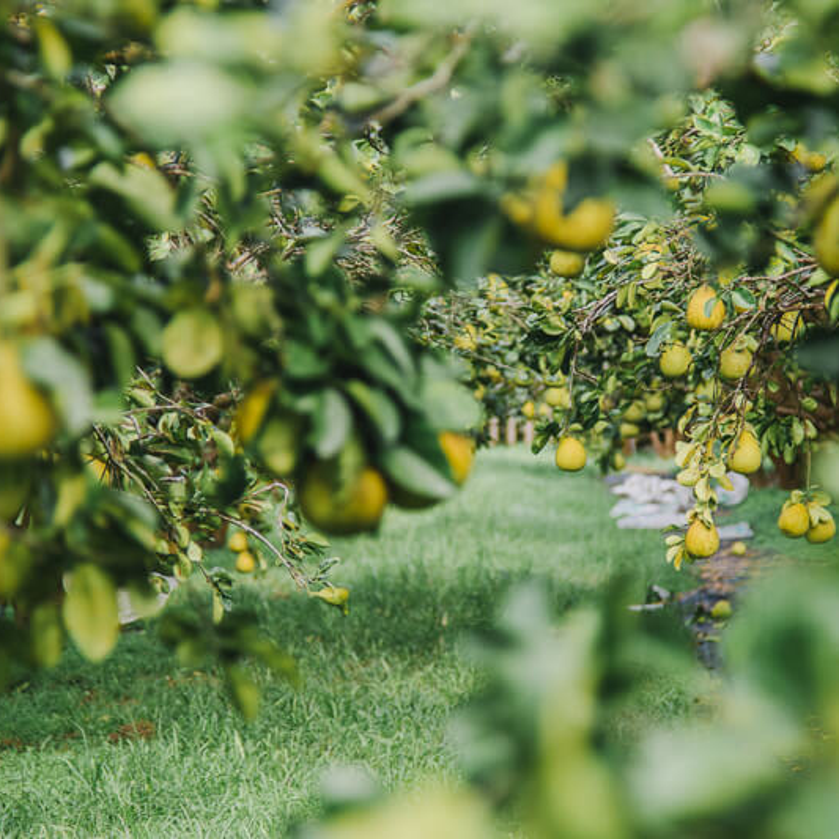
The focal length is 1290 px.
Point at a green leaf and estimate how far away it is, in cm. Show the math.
Location: (178, 101)
Edge pixels: (107, 103), (251, 99)
Size in pixels = √((251 − 107)² + (103 − 99)²) = 144 px
Real size ≈ 9.0 cm
Depth = focal length × real size ÷ size in pixels = 1290 × 9.0 ÷ 144 = 80.6 cm
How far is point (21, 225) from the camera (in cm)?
88.5
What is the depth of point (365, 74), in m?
0.994
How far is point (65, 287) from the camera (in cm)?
87.6
